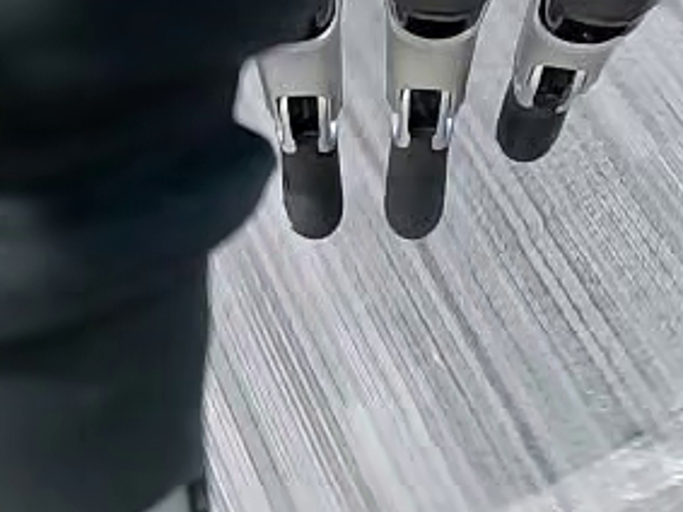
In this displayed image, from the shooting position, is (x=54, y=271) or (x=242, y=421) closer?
(x=54, y=271)

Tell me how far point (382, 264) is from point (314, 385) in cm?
11.7

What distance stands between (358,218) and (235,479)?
0.25m

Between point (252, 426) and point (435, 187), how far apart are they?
50.4 centimetres

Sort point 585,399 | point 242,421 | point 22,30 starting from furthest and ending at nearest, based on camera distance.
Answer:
1. point 242,421
2. point 585,399
3. point 22,30

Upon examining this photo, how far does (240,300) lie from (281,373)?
0.08 m

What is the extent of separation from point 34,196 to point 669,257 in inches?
20.78

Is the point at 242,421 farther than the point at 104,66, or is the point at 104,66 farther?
the point at 242,421

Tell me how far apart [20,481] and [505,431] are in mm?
519

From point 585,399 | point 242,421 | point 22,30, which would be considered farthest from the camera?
point 242,421

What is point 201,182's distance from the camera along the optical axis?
61mm

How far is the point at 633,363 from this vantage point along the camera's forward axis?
51.1 centimetres

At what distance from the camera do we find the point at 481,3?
0.11m

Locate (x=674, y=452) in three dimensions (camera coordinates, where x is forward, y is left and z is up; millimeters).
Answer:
(491, -228, -134)

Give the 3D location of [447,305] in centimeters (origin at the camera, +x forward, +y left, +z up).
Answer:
(57.8, -8.5, -3.9)

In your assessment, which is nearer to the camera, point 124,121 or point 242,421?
point 124,121

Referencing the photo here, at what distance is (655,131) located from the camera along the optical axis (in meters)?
0.53

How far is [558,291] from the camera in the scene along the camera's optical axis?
21.35 inches

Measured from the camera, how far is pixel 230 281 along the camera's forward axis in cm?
67.7

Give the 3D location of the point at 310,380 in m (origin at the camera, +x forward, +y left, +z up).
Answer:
(0.620, 0.026, -0.105)

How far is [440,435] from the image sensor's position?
1.842ft

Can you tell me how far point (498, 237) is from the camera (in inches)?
22.41

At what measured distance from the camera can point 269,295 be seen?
2.149 ft
